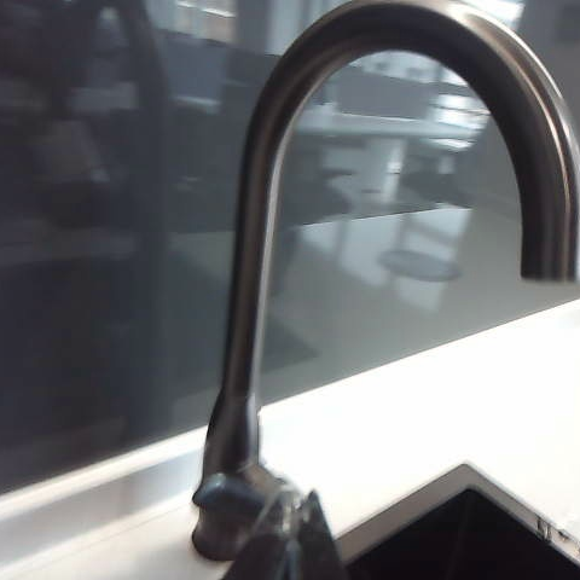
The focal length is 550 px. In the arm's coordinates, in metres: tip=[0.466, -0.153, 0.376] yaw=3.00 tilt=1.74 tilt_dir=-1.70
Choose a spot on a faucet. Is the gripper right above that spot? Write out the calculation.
Faucet: pixel (445, 30)
Spot straight below the gripper: below the picture
Gap right in the picture ~ 0.036 m
Gap up in the picture ~ 0.155 m
Picture right, in the arm's axes = (cos(yaw), sin(yaw)) = (cos(3.00), sin(3.00)) = (-0.990, 0.141)
Picture up, in the arm's axes = (-sin(yaw), cos(yaw)) = (-0.141, -0.990)
Move = gap right * picture right + gap up * picture up = 0.036 * (-0.990, 0.141) + 0.155 * (-0.141, -0.990) = (-0.057, -0.148) m
Goal = tip + move = (0.466, -0.153) + (-0.057, -0.148) = (0.409, -0.301) m
Distance to move = sqrt((-0.057)**2 + (-0.148)**2) = 0.159 m
Lined up (within 0.02 m)? 0.159 >= 0.02, so no
